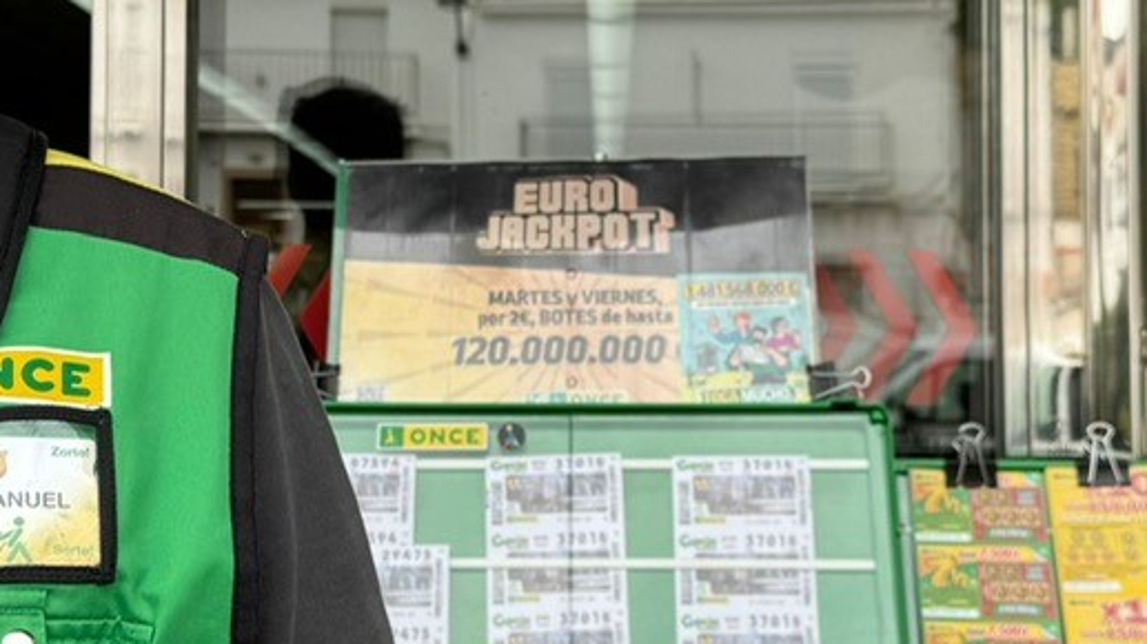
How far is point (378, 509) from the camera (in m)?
2.28
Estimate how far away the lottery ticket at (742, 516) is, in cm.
223.8
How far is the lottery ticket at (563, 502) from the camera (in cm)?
226.0
